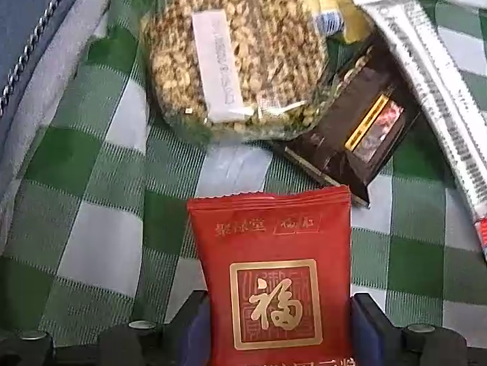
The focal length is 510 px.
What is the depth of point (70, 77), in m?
0.218
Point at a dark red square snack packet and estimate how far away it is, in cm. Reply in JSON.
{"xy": [277, 272], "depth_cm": 14.8}
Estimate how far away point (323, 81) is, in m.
0.221
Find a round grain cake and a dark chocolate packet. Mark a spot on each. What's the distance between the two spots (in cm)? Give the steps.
Round grain cake: at (228, 53), depth ≈ 21.4 cm
Dark chocolate packet: at (358, 129), depth ≈ 23.8 cm
Gap across the image ≈ 6.6 cm
Depth gap = 23.8 - 21.4 = 2.4 cm
Distance = √(gap across the image² + depth gap²) = √(6.6² + 2.4²) = 7.0 cm
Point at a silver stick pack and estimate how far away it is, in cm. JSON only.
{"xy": [441, 94], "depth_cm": 24.8}
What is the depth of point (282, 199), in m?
0.156
